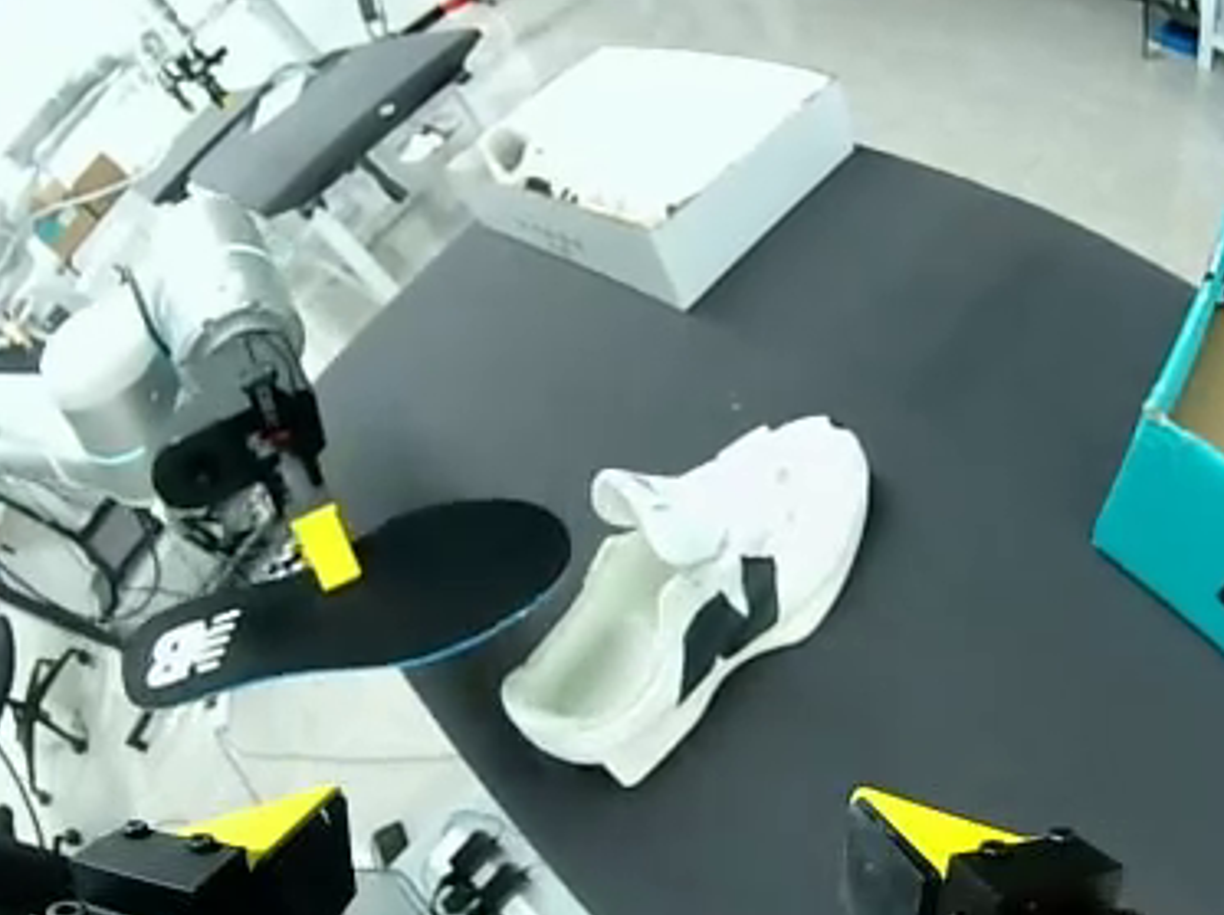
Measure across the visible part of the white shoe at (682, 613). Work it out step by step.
True size ≈ 24.1 cm
Edge pixels: (610, 773), (766, 430)
Size in pixels = √((766 - 610)² + (773 - 430)²) = 377 px
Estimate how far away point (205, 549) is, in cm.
179.8
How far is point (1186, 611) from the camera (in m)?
0.330
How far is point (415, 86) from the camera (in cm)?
134.6
